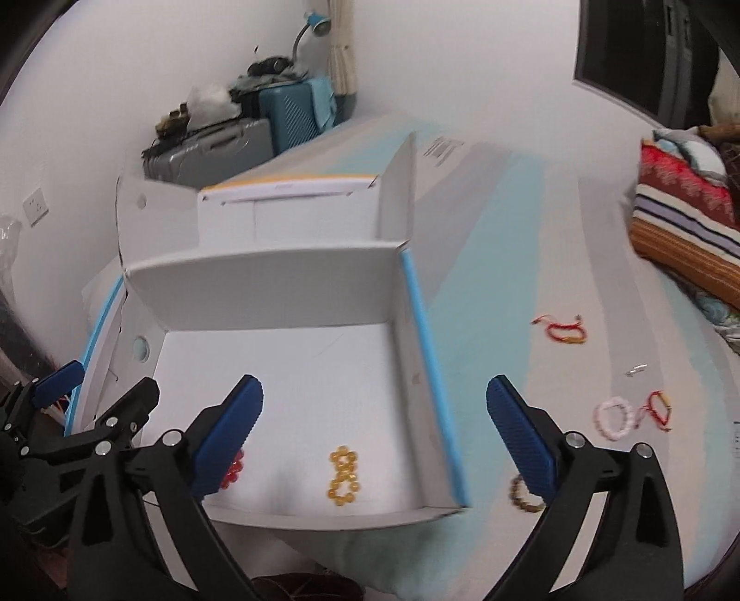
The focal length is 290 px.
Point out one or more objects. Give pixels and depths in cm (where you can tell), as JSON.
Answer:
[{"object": "yellow bead bracelet", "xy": [343, 476]}, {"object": "brown bracelet", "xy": [523, 497]}, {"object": "bed", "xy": [509, 259], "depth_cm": 48.5}, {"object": "pink bracelet", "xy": [615, 419]}]

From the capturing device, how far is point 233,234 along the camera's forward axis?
0.454 m

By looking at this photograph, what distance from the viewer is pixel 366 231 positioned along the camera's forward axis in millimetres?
483

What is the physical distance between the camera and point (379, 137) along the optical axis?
0.950m

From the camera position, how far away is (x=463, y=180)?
29.57 inches

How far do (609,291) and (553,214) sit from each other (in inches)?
12.02

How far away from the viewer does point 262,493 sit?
8.29 inches

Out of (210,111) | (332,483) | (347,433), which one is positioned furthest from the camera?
(210,111)

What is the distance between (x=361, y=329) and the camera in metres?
0.345

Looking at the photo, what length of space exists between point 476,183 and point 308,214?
52.7 cm

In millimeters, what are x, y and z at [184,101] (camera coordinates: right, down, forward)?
(-713, -735, 668)

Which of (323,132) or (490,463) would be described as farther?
(323,132)

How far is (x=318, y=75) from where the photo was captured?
96.4 centimetres

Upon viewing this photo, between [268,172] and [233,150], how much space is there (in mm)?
218

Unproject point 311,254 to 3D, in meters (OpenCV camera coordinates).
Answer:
(-0.064, -0.045, 0.264)

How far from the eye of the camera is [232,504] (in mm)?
197

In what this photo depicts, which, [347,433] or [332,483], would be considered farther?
[347,433]

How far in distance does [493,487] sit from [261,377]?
0.898 feet
